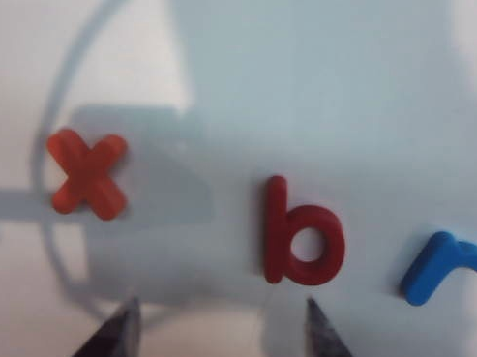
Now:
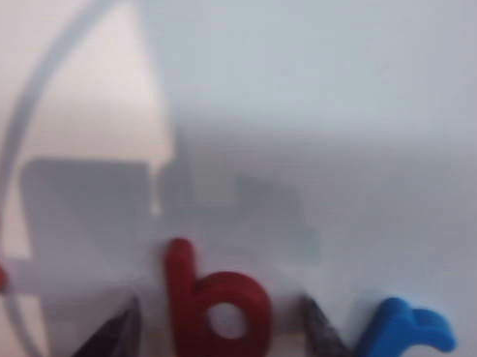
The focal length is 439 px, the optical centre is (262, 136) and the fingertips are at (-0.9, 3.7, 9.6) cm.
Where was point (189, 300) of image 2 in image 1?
[281, 225]
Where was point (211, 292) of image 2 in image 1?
[299, 220]
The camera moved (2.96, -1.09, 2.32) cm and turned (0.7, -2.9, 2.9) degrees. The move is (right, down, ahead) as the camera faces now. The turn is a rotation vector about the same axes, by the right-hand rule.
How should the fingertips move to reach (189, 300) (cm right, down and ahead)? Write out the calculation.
In image 1: (281, 225)
Lens distortion: small
With the camera's turn undone = (281, 225) rotated by (-0.7, 2.9, -2.9) degrees = (308, 229)
Shift in x = 308 - 189 = 119 px
Pixels from centre = 308 - 262 = 46 px
Depth = (focal length * move right - pixels from centre * move ahead) / shift = (439 * 2.96 - 46 * 2.32) / 119 = (1299.44 - 106.72) / 119 = 1192.72 / 119 = 10.0 cm
Right of the camera = (x - centre x) * depth / focal length = (189 - 262) * 10.0 / 439 = -1.7 cm
Down from the camera = (y - centre y) * depth / focal length = (300 - 136) * 10.0 / 439 = 3.7 cm
Offset = (right, down, depth) - fingertips = (-1.7, 3.7, 10.0) - (-0.9, 3.7, 9.6) = (-0.8, 0.0, 0.4) cm
Would closing now pinch that exact spot? yes
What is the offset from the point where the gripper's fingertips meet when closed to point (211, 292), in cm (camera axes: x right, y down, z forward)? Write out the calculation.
In image 1: (299, 220)
Lens distortion: small
With the camera's turn undone = (299, 220) rotated by (-0.7, 2.9, -2.9) degrees = (326, 224)
Shift in x = 326 - 211 = 115 px
Pixels from centre = 326 - 262 = 64 px
Depth = (focal length * move right - pixels from centre * move ahead) / shift = (439 * 2.96 - 64 * 2.32) / 115 = (1299.44 - 148.48) / 115 = 1150.96 / 115 = 10.0 cm
Right of the camera = (x - centre x) * depth / focal length = (211 - 262) * 10.0 / 439 = -1.2 cm
Down from the camera = (y - centre y) * depth / focal length = (292 - 136) * 10.0 / 439 = 3.6 cm
Offset = (right, down, depth) - fingertips = (-1.2, 3.6, 10.0) - (-0.9, 3.7, 9.6) = (-0.3, -0.1, 0.4) cm
Would closing now pinch that exact spot? yes
